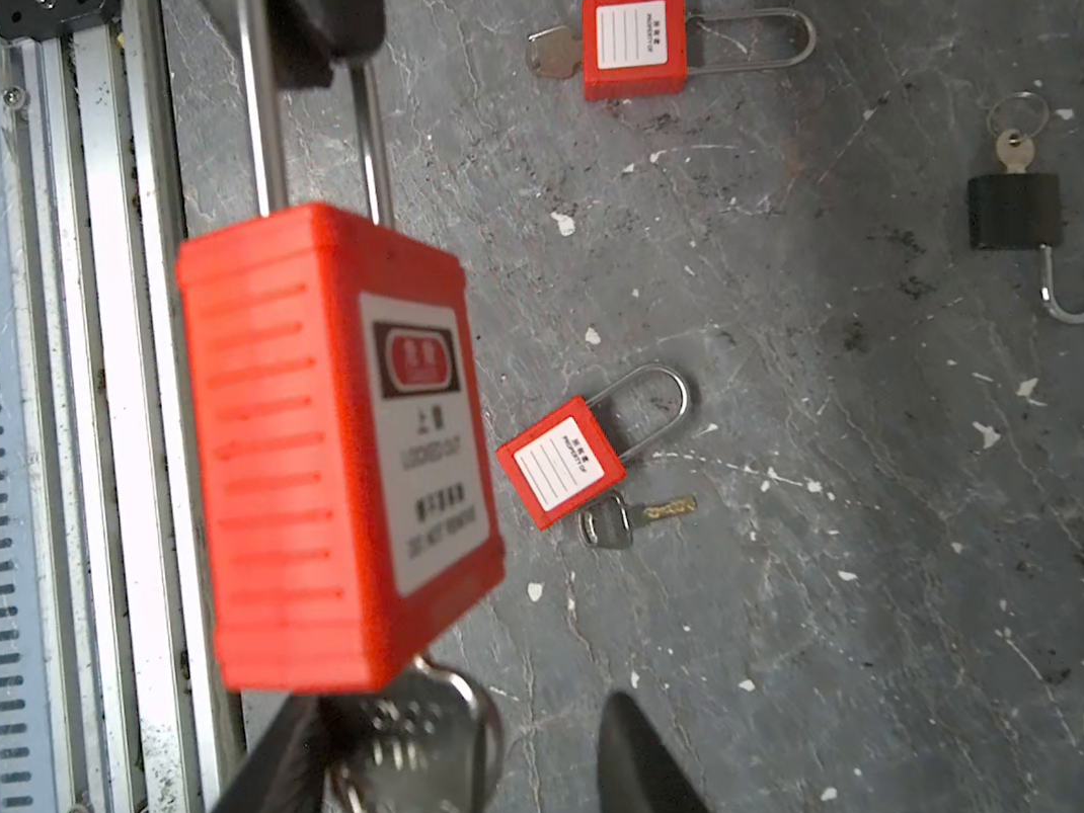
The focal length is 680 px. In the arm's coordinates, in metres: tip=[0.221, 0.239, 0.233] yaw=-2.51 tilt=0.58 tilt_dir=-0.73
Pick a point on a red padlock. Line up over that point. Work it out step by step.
Red padlock: pixel (561, 465)
Where the gripper would land: (454, 723)
Gap right in the image ~ 0.017 m
Gap up in the image ~ 0.017 m
Image right, in the arm's axes = (cos(yaw), sin(yaw)) = (cos(-2.51), sin(-2.51)) = (-0.807, -0.590)
Image up, in the arm's axes = (-sin(yaw), cos(yaw)) = (0.590, -0.807)
Move = gap right * image right + gap up * image up = 0.017 * (-0.807, -0.590) + 0.017 * (0.590, -0.807) = (-0.004, -0.024) m
Target = tip + move = (0.221, 0.239) + (-0.004, -0.024) = (0.217, 0.215) m
Distance to move = sqrt((-0.004)**2 + (-0.024)**2) = 0.024 m
Lined up before moving (within 0.02 m)? 0.024 >= 0.02, so no
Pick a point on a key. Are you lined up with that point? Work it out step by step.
Key: pixel (609, 519)
Where the gripper would land: (454, 723)
Gap right in the image ~ 0.039 m
Gap up in the image ~ -0.008 m (measured in the arm's xy plane; from this camera angle, the point appears above the landing spot)
Image right, in the arm's axes = (cos(yaw), sin(yaw)) = (cos(-2.51), sin(-2.51)) = (-0.807, -0.590)
Image up, in the arm's axes = (-sin(yaw), cos(yaw)) = (0.590, -0.807)
Move = gap right * image right + gap up * image up = 0.039 * (-0.807, -0.590) + (-0.008) * (0.590, -0.807) = (-0.036, -0.017) m
Target = tip + move = (0.221, 0.239) + (-0.036, -0.017) = (0.185, 0.222) m
Distance to move = sqrt((-0.036)**2 + (-0.017)**2) = 0.040 m
Lined up (within 0.02 m)? 0.040 >= 0.02, so no
